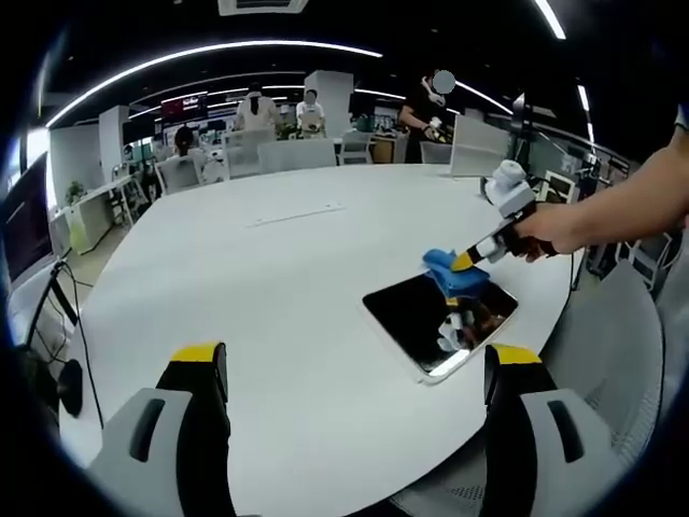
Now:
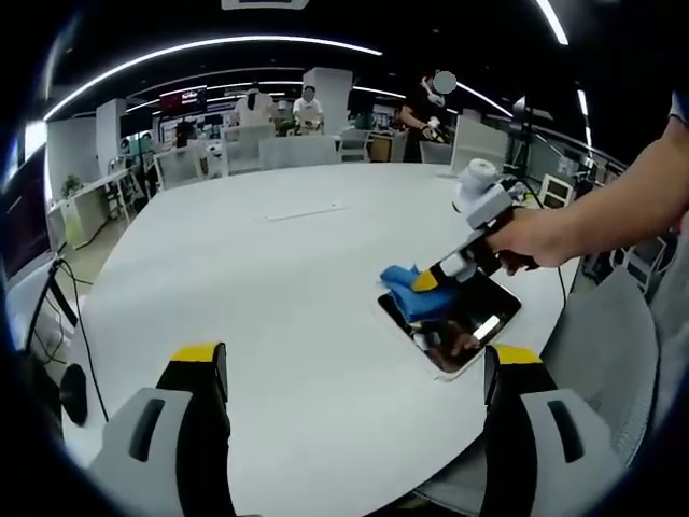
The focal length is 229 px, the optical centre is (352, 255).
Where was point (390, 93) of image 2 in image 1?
[391, 94]
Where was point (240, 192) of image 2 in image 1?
[240, 196]
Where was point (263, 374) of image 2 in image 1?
[250, 371]
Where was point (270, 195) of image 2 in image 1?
[269, 198]
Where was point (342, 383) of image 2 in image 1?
[327, 382]
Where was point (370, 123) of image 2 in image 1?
[372, 125]
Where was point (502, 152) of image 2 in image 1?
[504, 150]
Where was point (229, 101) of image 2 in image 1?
[231, 107]
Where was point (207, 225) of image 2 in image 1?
[206, 228]
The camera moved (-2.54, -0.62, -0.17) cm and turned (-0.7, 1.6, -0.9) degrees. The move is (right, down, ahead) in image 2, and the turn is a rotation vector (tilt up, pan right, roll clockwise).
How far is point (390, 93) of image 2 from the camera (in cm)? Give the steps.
Same point in image 1: (391, 94)
Lens distortion: too large to triangulate
Depth by eye ≈ 437.2 cm
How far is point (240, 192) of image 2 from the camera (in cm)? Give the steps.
Same point in image 1: (240, 196)
Lens distortion: too large to triangulate
Depth by eye ≈ 80.9 cm
